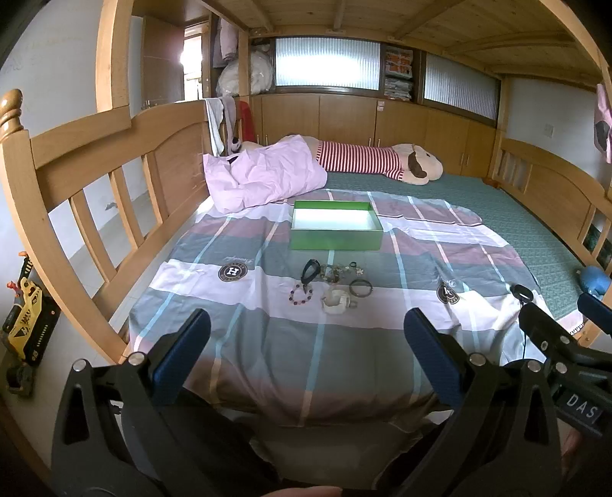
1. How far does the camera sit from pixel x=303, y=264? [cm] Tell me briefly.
The depth is 64.8 cm.
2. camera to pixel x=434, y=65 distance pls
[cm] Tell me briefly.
Roughly 111.5 cm from the viewpoint.
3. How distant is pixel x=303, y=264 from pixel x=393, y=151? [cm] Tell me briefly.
That's roughly 106.9 cm.
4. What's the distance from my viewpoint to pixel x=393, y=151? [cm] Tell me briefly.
Close to 131.6 cm.
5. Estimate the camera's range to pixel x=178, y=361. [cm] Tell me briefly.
7.6 cm from the camera.
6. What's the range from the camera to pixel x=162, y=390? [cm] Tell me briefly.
Its depth is about 6.0 cm.
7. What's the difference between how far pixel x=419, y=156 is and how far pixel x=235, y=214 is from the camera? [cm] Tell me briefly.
35.2 cm farther.
